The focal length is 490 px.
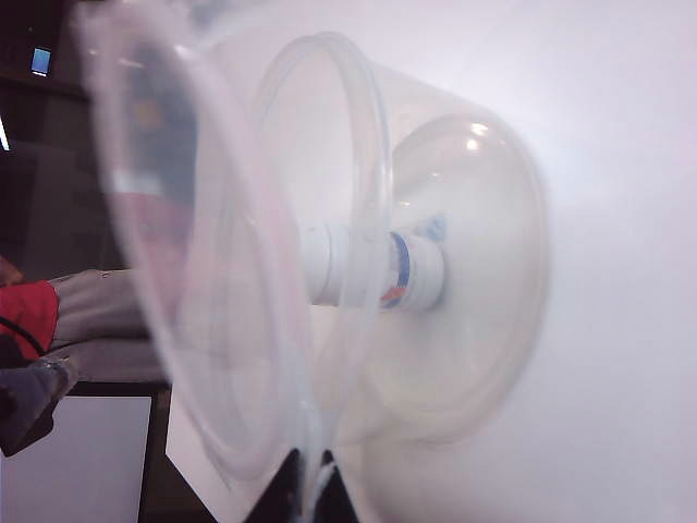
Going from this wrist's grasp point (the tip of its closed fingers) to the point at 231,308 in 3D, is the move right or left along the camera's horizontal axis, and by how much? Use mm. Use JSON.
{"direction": "left", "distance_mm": 44}

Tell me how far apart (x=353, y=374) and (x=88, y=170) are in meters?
2.82

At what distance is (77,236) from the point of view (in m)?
2.60

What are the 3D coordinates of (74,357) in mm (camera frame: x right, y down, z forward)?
(-772, 270, 1372)

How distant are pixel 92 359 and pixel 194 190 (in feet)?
4.45

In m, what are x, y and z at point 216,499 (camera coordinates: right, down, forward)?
(-0.129, 0.223, 0.463)

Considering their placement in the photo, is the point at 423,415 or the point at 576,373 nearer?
the point at 576,373

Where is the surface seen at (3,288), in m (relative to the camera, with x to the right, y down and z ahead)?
(-0.990, 0.080, 1.401)

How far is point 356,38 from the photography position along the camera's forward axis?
1.022 ft

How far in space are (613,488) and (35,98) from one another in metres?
3.07

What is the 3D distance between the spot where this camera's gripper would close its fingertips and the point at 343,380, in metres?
0.16

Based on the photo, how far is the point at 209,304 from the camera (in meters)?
0.22

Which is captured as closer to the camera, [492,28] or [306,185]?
[492,28]

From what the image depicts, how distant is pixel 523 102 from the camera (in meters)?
0.18

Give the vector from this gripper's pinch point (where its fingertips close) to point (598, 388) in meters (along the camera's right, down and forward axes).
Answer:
(0.078, -0.001, 0.045)

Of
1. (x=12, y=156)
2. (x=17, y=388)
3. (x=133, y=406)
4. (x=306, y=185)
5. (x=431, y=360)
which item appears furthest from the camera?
(x=12, y=156)

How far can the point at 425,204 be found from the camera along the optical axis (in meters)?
0.21

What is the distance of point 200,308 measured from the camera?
223 millimetres

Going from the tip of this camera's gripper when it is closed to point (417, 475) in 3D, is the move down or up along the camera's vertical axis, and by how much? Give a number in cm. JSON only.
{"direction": "down", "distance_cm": 5.3}

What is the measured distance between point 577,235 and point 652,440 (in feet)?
0.20

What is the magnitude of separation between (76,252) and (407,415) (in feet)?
9.19

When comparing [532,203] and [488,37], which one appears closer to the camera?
[532,203]

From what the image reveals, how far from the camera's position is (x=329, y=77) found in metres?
0.32

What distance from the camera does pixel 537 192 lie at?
16.6 centimetres

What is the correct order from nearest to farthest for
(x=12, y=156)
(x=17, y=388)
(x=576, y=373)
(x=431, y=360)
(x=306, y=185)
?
(x=576, y=373)
(x=431, y=360)
(x=17, y=388)
(x=306, y=185)
(x=12, y=156)

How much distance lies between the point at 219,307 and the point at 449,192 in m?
0.11

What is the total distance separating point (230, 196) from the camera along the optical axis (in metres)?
0.21
